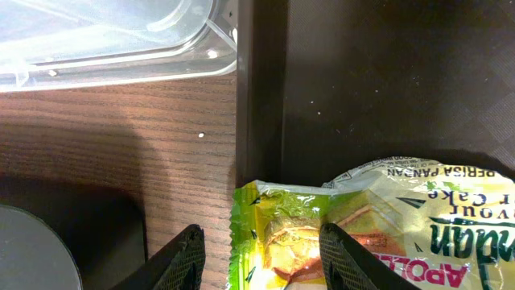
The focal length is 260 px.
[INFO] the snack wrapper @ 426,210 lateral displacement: 0.061 m to the right
